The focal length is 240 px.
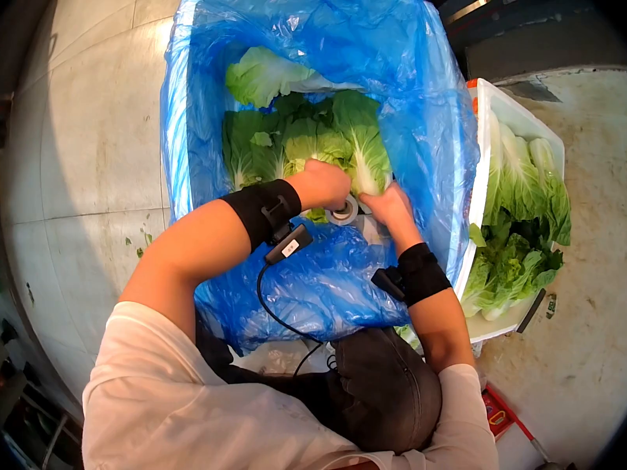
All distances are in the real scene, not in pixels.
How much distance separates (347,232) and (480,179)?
289 mm

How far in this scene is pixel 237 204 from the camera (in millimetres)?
270

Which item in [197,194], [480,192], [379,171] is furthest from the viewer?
[379,171]

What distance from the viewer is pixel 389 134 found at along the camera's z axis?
0.366 meters

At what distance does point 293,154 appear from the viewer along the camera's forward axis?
1.629ft

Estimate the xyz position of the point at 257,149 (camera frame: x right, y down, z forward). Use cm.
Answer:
(-12.0, -18.4, 48.3)

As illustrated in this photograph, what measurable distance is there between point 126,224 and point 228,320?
1.512 feet

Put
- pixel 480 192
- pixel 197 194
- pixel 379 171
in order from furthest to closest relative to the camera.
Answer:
pixel 379 171
pixel 480 192
pixel 197 194

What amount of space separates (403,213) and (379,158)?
0.148 metres

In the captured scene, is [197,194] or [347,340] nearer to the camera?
[197,194]

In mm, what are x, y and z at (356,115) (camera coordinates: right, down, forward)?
(102, -276, 504)

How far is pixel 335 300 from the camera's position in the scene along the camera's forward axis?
37.9 cm

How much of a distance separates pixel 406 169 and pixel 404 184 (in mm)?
29

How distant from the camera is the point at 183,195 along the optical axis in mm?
272

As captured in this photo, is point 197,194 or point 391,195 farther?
point 391,195

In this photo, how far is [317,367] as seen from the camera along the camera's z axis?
62.5 cm

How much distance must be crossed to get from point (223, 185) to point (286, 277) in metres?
0.217

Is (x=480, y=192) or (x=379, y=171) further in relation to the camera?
(x=379, y=171)

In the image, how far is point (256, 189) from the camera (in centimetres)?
29.4

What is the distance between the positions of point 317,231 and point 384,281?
160 mm

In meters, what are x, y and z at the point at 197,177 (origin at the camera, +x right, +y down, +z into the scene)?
(-0.159, -0.080, 0.297)

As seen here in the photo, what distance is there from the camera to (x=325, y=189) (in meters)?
0.331

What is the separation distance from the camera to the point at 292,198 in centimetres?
29.8
